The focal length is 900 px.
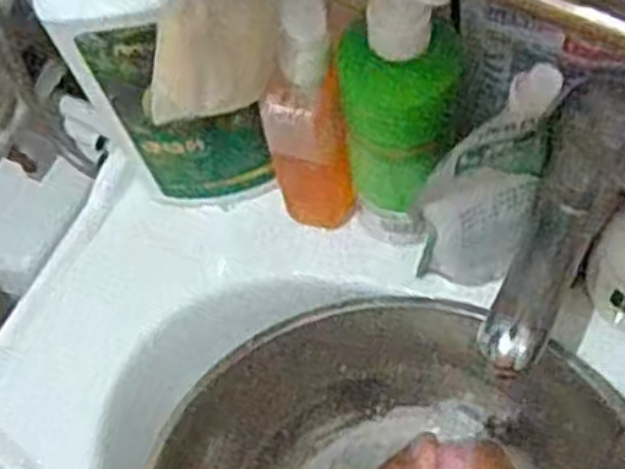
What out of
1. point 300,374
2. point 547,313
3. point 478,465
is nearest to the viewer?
point 478,465

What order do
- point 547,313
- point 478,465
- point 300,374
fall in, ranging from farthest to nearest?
point 300,374 → point 547,313 → point 478,465

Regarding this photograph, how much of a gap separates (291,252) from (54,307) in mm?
164

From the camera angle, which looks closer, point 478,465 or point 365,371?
point 478,465

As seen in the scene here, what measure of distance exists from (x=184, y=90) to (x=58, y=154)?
45.7cm

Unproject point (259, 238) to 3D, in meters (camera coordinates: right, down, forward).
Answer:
(-0.036, 0.004, 0.633)

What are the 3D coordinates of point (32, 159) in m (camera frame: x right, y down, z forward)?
(-0.264, -0.068, 0.888)

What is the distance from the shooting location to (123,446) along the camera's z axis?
58.7 cm

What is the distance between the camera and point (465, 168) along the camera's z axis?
482 millimetres

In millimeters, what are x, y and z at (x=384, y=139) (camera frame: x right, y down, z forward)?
(40, -51, 494)

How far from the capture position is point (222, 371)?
556 mm

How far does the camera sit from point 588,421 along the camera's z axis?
1.880ft

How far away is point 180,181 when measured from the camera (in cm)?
59.9

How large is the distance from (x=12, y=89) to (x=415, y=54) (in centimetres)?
47.0

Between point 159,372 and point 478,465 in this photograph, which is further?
point 159,372

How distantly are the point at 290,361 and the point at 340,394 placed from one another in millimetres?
46

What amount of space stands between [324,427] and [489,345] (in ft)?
0.557

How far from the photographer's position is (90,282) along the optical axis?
2.055ft

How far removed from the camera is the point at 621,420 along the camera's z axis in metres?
0.522

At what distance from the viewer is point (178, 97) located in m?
0.475

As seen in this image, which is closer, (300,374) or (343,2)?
(343,2)

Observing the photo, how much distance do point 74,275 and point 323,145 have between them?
20.9cm

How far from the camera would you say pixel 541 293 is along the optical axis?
465mm
